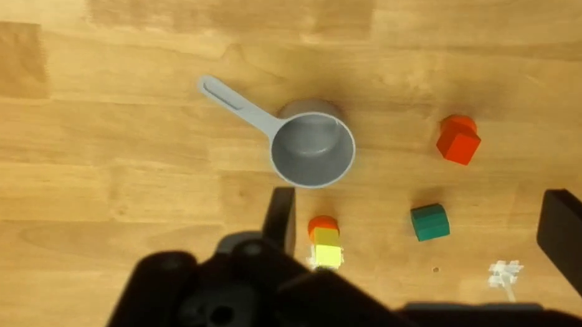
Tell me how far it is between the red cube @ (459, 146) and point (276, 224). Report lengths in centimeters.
38 cm

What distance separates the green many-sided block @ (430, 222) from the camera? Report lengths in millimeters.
536 mm

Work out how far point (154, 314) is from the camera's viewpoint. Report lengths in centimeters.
9 cm

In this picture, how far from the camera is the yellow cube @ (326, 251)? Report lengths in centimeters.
52 cm

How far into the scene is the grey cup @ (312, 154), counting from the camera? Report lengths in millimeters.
519 mm

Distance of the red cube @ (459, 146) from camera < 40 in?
yes

